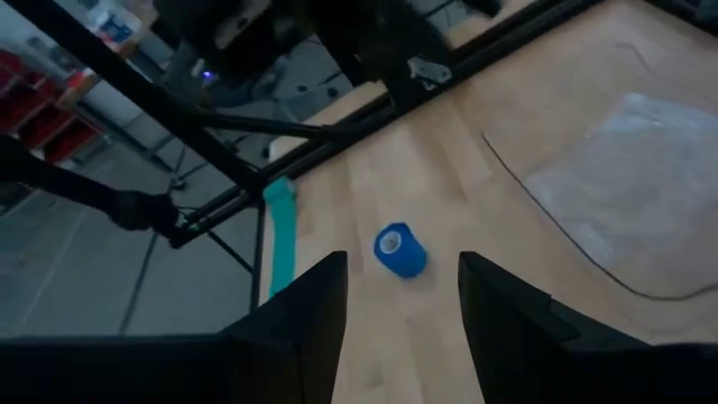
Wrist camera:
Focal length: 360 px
Left/right offset of the blue roll with respect to the end effector?
Right: 0.035 metres.

How much does the wrist need to advance for the fingertips to be even with the blue roll?
~0.297 metres.

